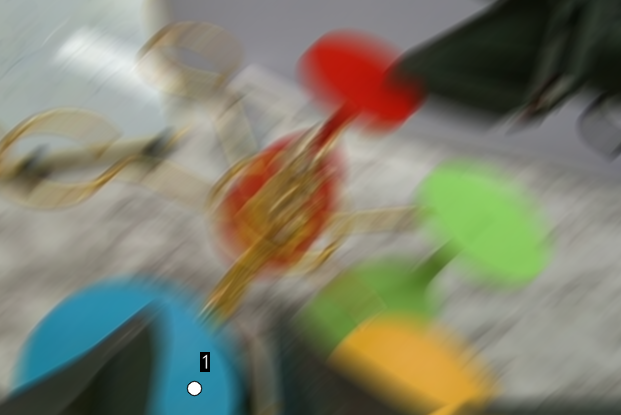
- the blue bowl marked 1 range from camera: 185mm
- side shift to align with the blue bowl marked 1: 8mm left
